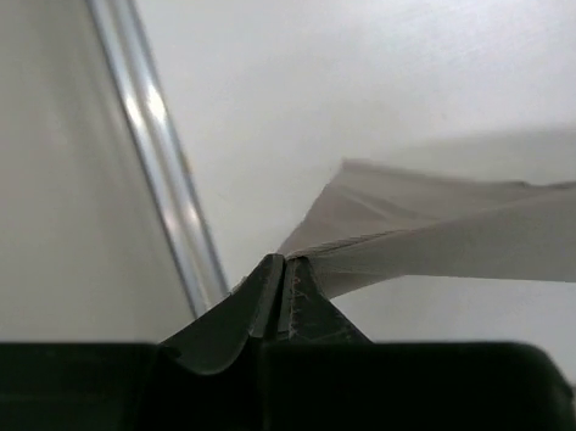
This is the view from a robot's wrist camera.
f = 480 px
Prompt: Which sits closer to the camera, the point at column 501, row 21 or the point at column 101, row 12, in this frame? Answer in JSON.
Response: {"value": "point at column 501, row 21"}

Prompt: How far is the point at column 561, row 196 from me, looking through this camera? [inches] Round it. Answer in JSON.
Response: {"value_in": 12}

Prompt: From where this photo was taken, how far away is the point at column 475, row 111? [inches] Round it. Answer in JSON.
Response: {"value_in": 12}

